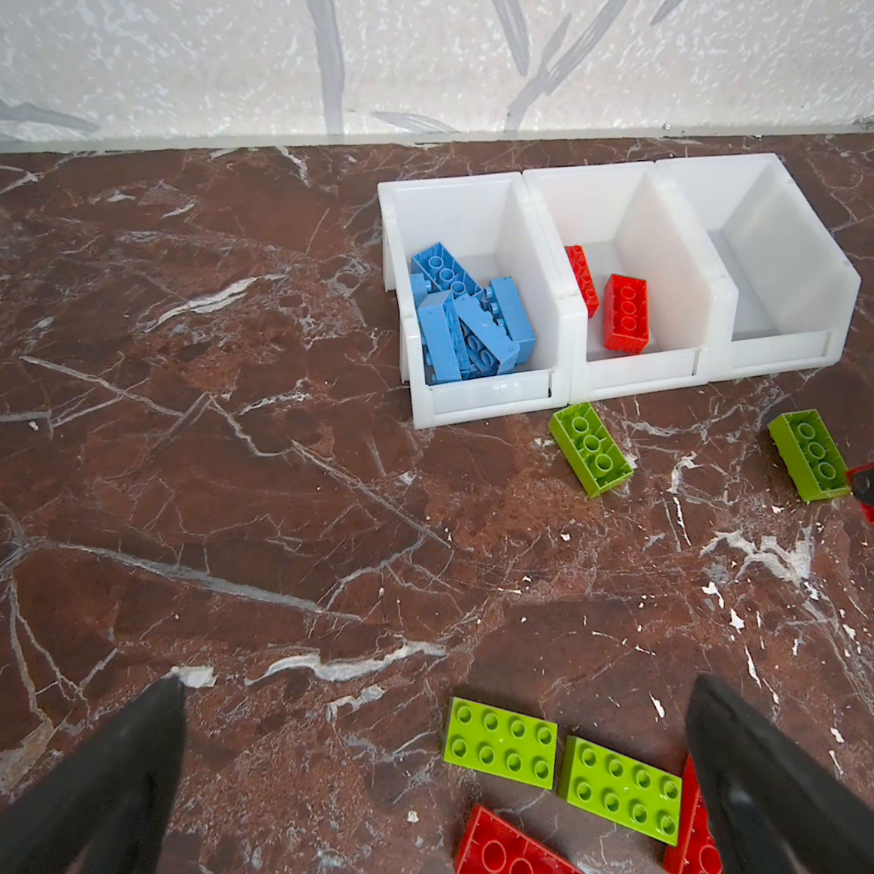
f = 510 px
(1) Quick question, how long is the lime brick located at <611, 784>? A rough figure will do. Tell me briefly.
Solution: Looks like 7 cm.
